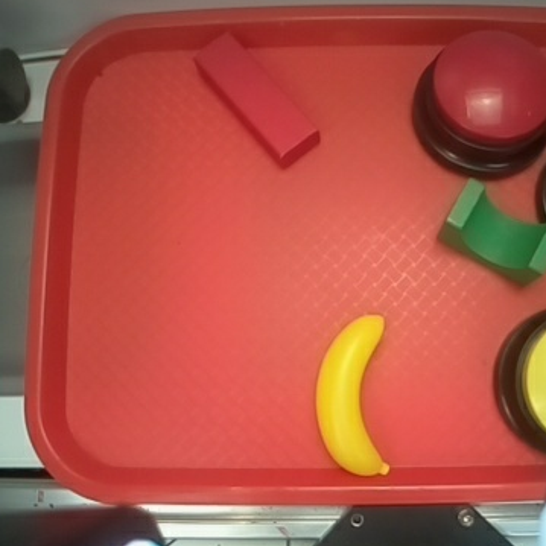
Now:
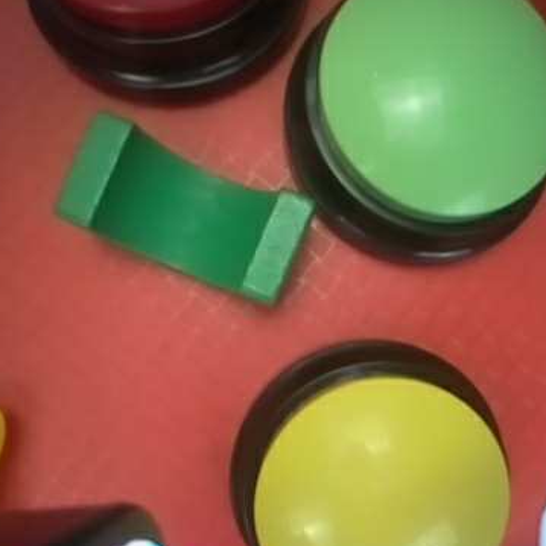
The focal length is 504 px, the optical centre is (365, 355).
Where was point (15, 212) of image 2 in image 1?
[399, 223]
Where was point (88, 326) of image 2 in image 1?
[429, 284]
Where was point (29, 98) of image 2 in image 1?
[410, 168]
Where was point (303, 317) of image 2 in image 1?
[539, 292]
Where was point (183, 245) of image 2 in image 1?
[490, 247]
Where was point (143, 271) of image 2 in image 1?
[460, 260]
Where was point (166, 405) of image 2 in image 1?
[463, 329]
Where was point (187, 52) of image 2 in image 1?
[499, 156]
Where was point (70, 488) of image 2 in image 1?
[407, 367]
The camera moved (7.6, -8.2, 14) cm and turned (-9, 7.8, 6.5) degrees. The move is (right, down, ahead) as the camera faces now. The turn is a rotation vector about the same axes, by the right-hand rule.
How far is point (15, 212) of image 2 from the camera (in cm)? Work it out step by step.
Same point in image 1: (399, 223)
Lens distortion: too large to triangulate
Estimated depth ~ 14.7 cm
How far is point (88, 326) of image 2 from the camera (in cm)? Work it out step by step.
Same point in image 1: (429, 284)
Lens distortion: small
Corrected for the turn = (429, 284) rotated by (9, -7.8, -6.5) degrees = (348, 198)
Shift in x = 348 - 88 = 260 px
Pixels from centre = 348 - 365 = -17 px
Depth = (focal length * move right - pixels from centre * move ahead) / shift = (504 * 7.6 - (-17) * 14) / 260 = (3830.4 - (-238)) / 260 = 4068.4 / 260 = 15.6 cm
